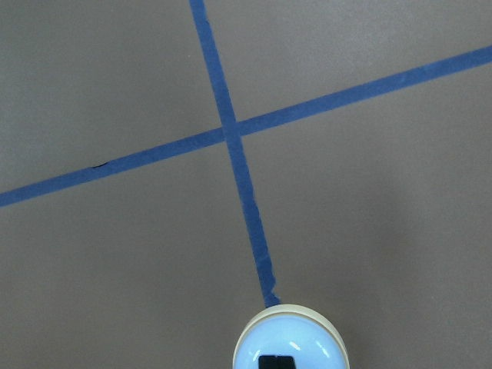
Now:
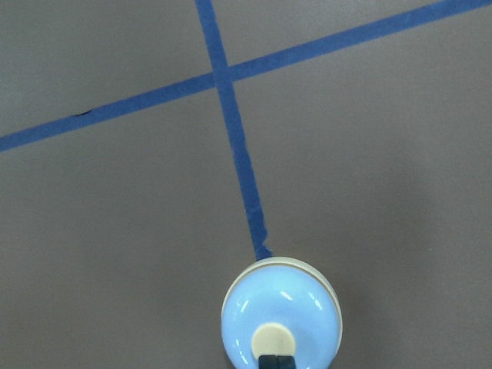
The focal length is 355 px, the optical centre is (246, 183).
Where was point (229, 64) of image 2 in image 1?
[237, 120]
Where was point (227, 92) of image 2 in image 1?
[235, 146]
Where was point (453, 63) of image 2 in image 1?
[447, 120]
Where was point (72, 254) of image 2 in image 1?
[88, 301]
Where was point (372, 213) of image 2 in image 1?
[375, 262]
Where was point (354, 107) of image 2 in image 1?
[355, 160]
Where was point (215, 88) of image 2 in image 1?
[225, 142]
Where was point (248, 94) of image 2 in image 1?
[256, 148]
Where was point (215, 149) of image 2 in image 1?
[225, 200]
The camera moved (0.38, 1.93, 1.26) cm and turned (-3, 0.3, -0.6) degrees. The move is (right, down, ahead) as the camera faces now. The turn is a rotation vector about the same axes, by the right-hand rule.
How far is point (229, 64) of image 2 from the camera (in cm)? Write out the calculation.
In image 1: (237, 120)
Lens distortion: small
Corrected for the turn = (237, 120) rotated by (3, -0.3, 0.6) degrees = (236, 101)
Parallax in y = 101 − 64 = 37 px
Pixels from centre = 101 − 183 = -82 px
Depth = (focal length × move down − pixels from centre × move ahead) / parallax = (355 × 1.93 − (-82) × 1.26) / 37 = (685.15 − (-103.32)) / 37 = 788.47 / 37 = 21.3 cm
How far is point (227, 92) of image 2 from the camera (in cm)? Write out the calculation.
In image 1: (235, 146)
Lens distortion: small
Corrected for the turn = (235, 146) rotated by (3, -0.3, 0.6) degrees = (234, 127)
Parallax in y = 127 − 92 = 35 px
Pixels from centre = 127 − 183 = -56 px
Depth = (focal length × move down − pixels from centre × move ahead) / parallax = (355 × 1.93 − (-56) × 1.26) / 35 = (685.15 − (-70.56)) / 35 = 755.71 / 35 = 21.6 cm
